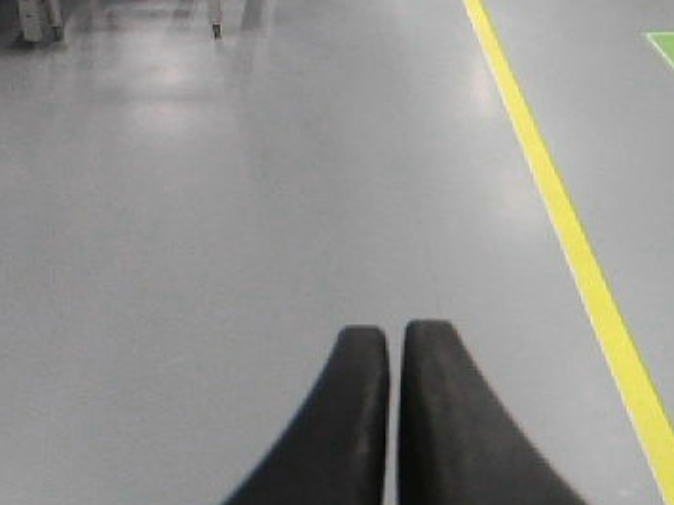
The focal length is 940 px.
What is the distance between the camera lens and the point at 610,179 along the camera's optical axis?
198.8 cm

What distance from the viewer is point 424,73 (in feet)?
8.21

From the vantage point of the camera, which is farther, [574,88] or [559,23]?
[559,23]

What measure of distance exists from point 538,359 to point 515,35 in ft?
5.01

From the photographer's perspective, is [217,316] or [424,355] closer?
[424,355]

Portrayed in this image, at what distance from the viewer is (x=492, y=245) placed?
178.3 cm

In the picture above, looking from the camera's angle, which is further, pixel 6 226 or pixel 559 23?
pixel 559 23

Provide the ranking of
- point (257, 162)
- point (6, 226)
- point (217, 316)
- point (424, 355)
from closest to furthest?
point (424, 355), point (217, 316), point (6, 226), point (257, 162)

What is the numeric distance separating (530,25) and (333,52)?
65.5 centimetres

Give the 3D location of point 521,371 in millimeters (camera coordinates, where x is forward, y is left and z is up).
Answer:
(1483, -289, -185)

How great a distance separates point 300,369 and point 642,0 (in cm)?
206.7

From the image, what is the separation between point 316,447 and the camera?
0.09 metres

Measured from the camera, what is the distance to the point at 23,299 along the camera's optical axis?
167.2 cm

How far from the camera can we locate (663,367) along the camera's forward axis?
1485 mm

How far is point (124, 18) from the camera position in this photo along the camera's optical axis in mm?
2913

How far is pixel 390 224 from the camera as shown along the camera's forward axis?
6.076 feet

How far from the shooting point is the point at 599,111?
89.85 inches

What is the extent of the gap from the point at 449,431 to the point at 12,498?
1334mm

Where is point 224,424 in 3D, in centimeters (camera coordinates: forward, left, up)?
(140.1, 15.8, -24.4)

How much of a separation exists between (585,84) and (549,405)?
1.26 metres

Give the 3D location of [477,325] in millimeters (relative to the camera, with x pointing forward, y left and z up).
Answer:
(1579, -235, -122)

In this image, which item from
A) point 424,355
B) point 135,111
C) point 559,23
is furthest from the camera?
point 559,23

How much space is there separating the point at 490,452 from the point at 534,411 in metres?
1.38
